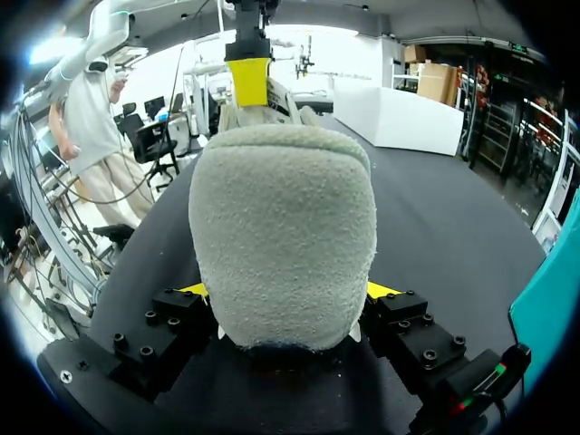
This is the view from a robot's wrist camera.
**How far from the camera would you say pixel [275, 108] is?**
9.5 centimetres

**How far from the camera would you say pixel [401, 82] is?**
335.0 centimetres

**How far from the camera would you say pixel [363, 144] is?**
40.0 centimetres

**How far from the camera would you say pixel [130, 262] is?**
14.7 centimetres

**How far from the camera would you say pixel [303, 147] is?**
5.2 centimetres

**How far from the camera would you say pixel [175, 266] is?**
14.7 centimetres

